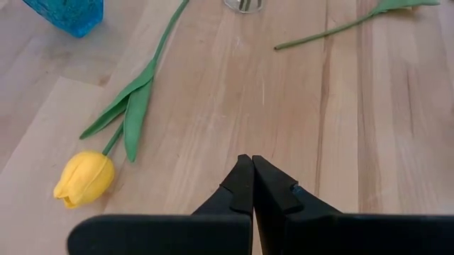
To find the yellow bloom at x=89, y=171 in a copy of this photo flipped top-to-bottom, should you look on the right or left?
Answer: left
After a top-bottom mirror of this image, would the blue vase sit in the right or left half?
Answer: left
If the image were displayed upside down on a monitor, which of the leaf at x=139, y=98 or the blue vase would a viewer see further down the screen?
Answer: the blue vase
